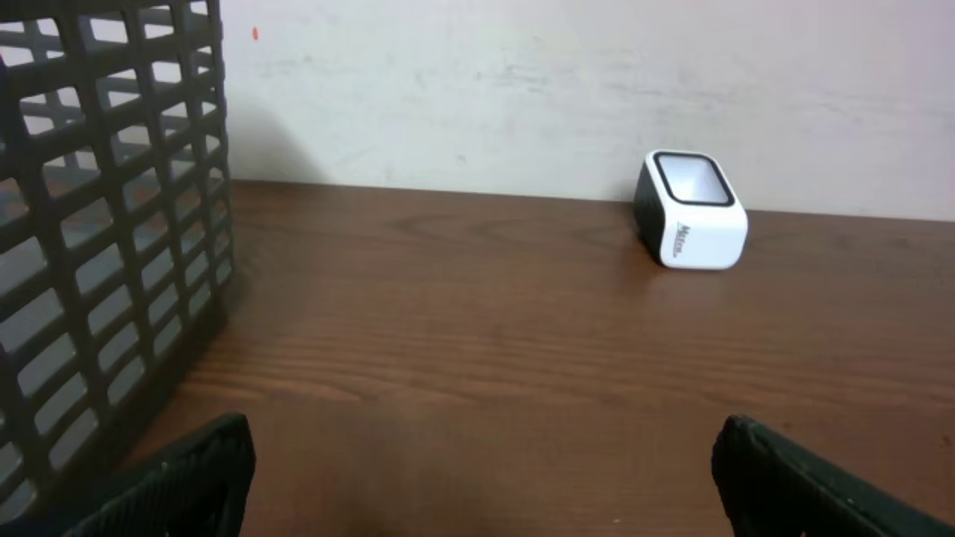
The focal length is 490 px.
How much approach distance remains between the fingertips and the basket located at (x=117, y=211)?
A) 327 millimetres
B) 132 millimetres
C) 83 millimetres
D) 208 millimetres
B
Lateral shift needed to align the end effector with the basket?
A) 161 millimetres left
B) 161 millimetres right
A
